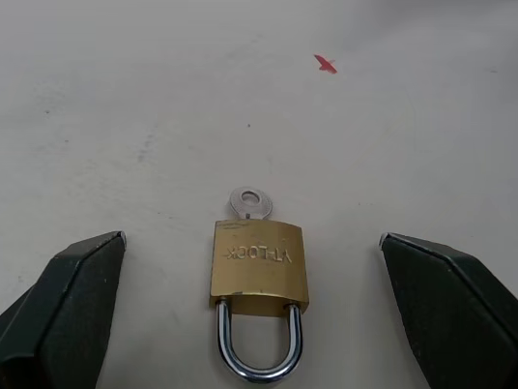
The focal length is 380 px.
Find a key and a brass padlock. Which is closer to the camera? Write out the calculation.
Key: pixel (247, 202), depth: about 11.3 cm
Brass padlock: pixel (258, 265), depth: about 8.9 cm
Compare the depths: 8.9 < 11.3
Answer: brass padlock
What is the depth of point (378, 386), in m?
0.087
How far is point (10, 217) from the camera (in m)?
0.107
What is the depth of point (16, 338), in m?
0.059
